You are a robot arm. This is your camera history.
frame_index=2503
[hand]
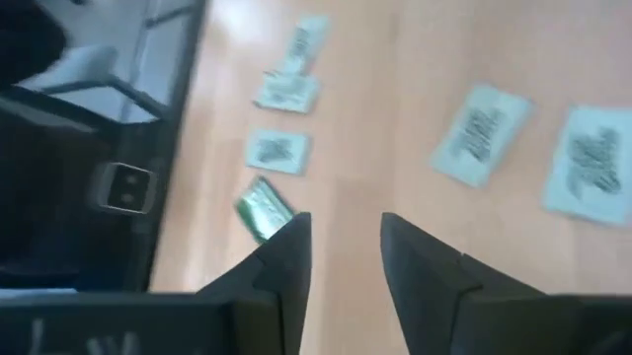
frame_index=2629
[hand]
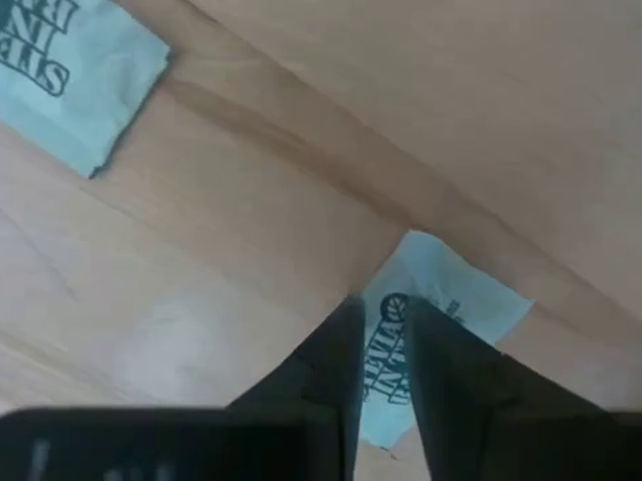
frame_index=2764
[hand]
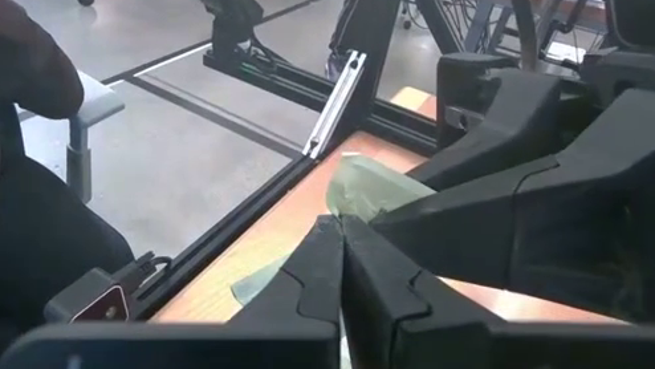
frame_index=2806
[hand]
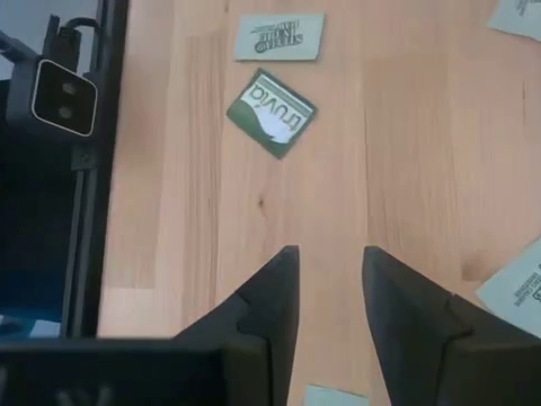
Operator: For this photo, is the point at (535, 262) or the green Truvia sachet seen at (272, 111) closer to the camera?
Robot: the point at (535, 262)
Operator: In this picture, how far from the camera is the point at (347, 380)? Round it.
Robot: about 19 centimetres
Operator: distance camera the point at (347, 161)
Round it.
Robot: about 21 centimetres
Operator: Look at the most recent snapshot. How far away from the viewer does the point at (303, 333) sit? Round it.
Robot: about 21 centimetres
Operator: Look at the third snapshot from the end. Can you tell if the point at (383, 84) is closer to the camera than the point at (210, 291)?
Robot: yes
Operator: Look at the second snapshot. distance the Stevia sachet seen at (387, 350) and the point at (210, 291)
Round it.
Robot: about 5 centimetres
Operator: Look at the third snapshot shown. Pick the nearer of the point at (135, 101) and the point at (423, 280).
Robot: the point at (423, 280)
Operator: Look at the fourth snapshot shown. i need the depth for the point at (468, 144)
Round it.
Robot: about 19 centimetres
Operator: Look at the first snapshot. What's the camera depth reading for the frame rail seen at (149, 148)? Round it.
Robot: about 34 centimetres
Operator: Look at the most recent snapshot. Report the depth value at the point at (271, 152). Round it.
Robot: about 23 centimetres
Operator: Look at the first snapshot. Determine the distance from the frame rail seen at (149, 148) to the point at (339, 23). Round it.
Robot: about 23 centimetres
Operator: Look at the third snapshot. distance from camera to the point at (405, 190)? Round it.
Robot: about 12 centimetres
